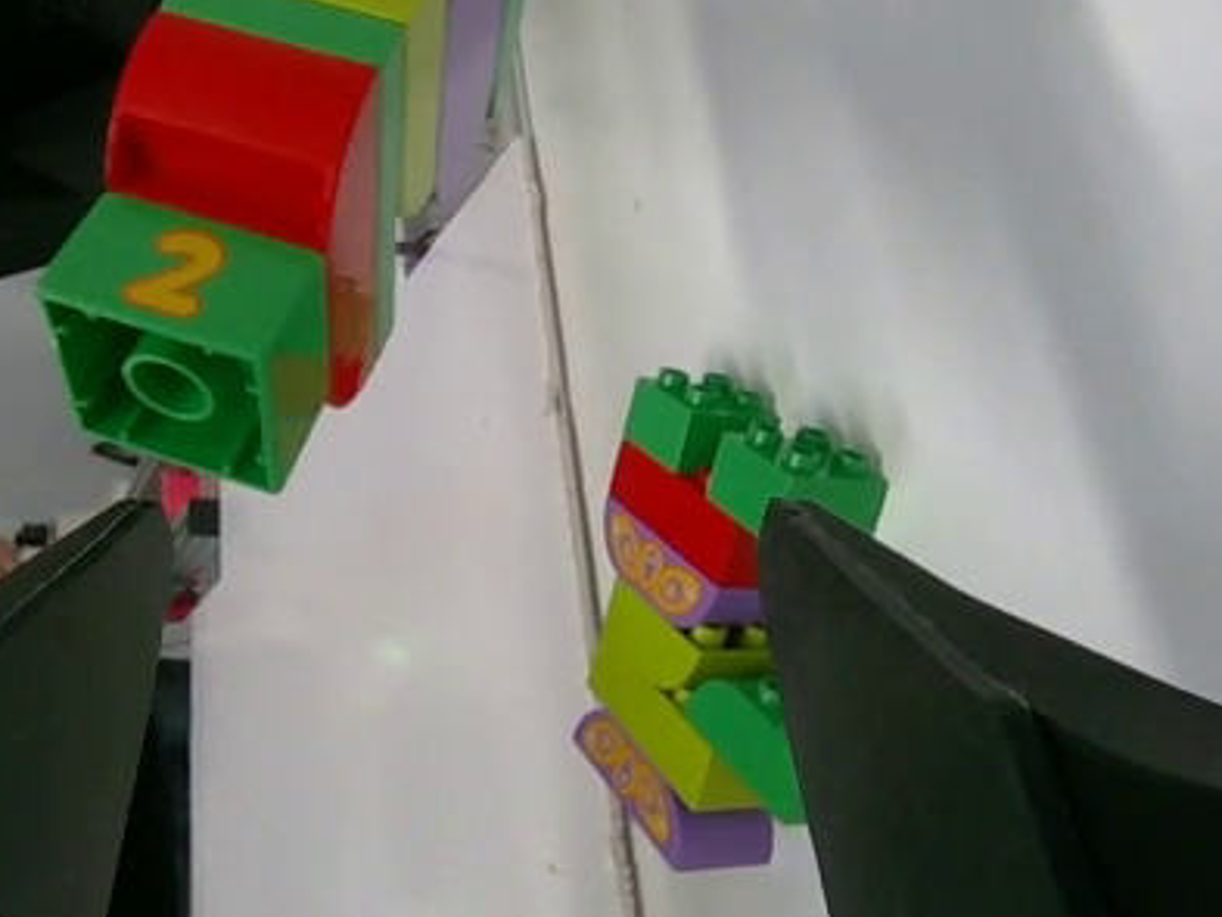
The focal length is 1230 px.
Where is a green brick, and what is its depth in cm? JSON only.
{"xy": [188, 371], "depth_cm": 15.5}
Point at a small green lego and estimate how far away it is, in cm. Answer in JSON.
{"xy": [760, 467], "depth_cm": 31.1}
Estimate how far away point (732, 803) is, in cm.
32.6
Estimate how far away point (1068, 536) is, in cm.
26.0
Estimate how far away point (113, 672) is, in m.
0.13
